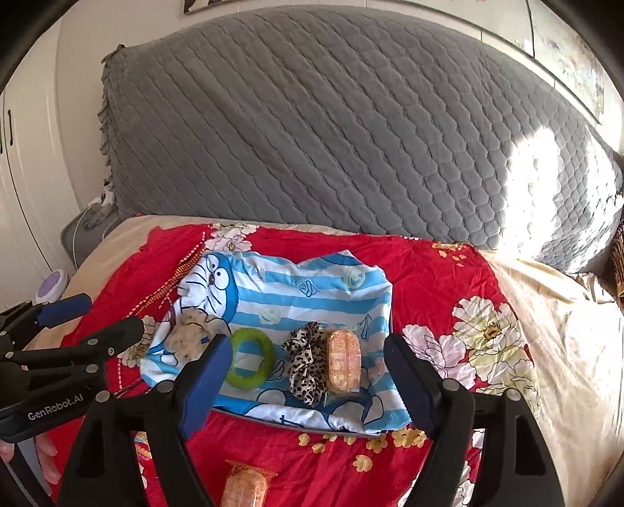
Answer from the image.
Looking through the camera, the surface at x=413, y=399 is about 3.1 in away.
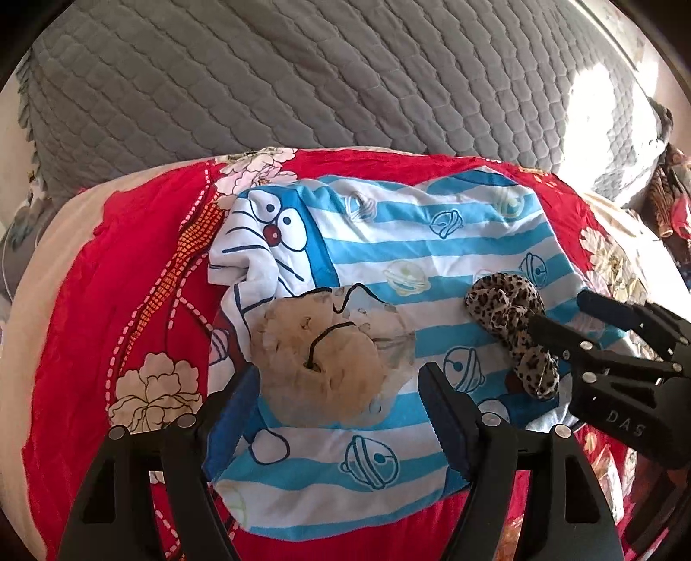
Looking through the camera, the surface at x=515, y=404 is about 6.4 in away.
